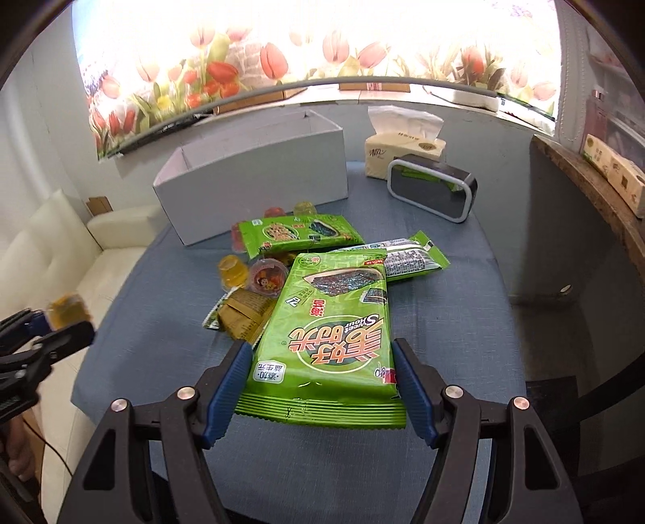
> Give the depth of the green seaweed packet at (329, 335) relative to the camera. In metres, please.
0.119 m.
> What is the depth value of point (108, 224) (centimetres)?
82.6 cm.
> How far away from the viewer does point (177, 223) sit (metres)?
0.331 m.
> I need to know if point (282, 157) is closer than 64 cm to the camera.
Yes.
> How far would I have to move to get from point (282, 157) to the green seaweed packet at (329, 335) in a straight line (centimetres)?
28.1 cm.
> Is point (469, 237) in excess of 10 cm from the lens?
Yes.
